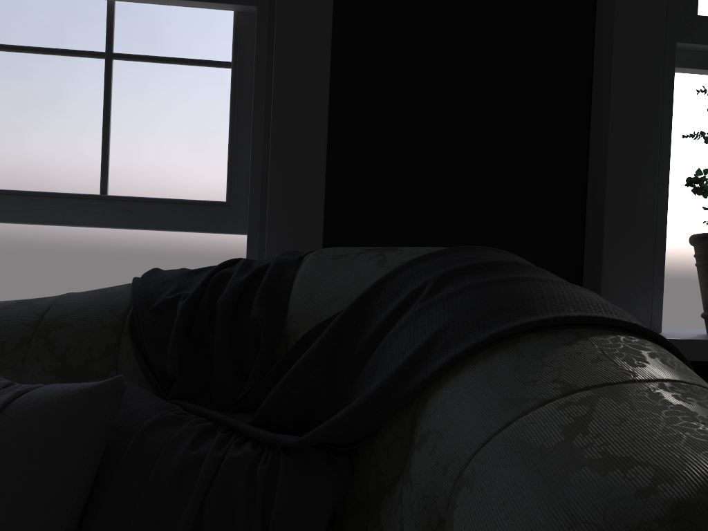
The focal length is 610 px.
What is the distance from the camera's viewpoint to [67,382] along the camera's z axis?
1.32 m

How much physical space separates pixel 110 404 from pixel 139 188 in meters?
1.11

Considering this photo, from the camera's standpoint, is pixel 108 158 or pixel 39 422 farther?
pixel 108 158

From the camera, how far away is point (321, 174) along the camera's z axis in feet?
6.37

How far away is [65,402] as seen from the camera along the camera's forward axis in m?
1.02

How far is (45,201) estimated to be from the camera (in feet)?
6.35

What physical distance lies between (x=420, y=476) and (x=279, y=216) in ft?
4.23

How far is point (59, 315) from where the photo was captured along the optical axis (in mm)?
1414

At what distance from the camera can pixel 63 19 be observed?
1.96 m

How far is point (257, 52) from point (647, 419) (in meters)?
1.71

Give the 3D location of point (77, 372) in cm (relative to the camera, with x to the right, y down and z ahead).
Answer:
(-60, 20, 132)

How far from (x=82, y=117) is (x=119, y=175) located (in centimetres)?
21

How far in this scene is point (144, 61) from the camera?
1.98 meters

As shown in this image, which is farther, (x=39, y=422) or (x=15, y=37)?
(x=15, y=37)

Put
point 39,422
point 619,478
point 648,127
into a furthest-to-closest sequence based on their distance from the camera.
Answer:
point 648,127 > point 39,422 > point 619,478

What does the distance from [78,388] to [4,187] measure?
1216 mm

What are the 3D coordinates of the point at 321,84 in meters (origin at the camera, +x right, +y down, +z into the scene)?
(-0.10, -0.61, 1.93)

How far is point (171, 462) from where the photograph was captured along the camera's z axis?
3.38ft

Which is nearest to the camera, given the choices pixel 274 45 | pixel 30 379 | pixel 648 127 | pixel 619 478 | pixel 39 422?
pixel 619 478

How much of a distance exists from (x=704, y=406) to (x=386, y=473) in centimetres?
47

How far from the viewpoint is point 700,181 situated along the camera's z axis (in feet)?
6.29

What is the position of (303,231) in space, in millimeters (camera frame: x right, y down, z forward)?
(-158, -145, 1937)

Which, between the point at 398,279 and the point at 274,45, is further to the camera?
the point at 274,45
